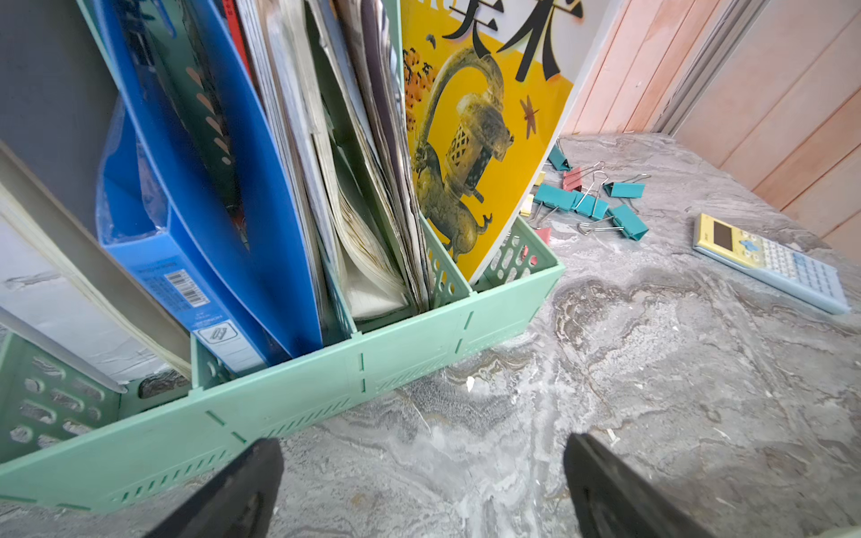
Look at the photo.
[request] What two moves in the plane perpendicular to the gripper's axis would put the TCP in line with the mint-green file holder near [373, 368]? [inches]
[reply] Left by 1.3 in / down by 2.1 in
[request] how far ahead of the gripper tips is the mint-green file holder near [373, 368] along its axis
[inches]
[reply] 3.5 in
